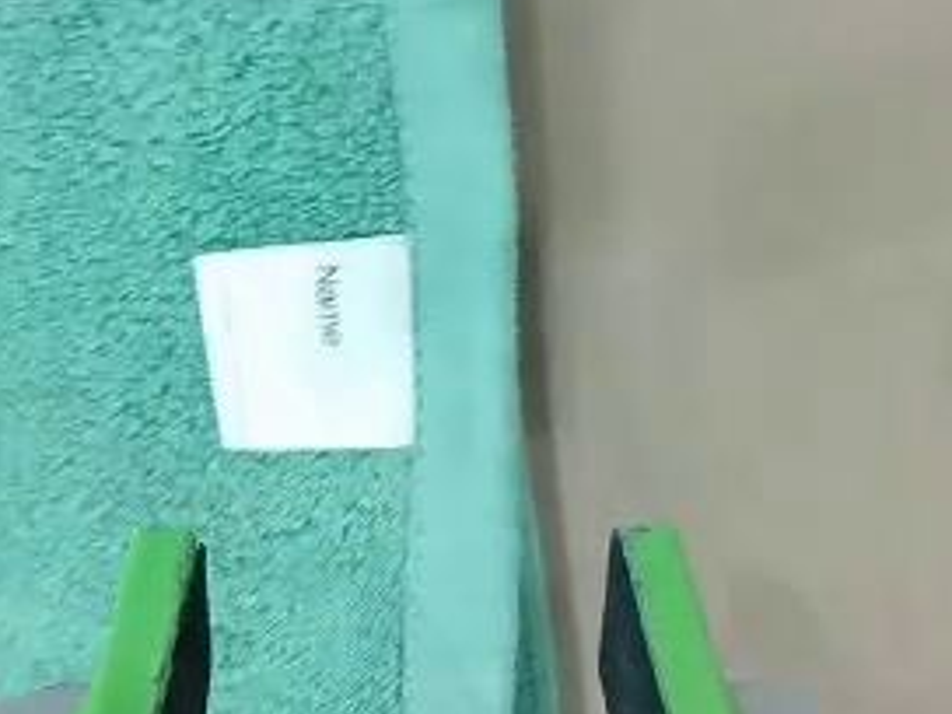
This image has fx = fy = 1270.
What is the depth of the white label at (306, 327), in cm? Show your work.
Actual size ≈ 3.2 cm
Opposite edges: (300, 246), (315, 445)
Apparent size = √((315 - 300)² + (445 - 246)²) = 200 px
Depth = focal length × actual size / apparent size = 1270 × 3.2 / 200 = 20.3 cm
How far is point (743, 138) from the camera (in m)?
0.170
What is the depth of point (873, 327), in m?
0.171
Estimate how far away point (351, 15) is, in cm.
17.9
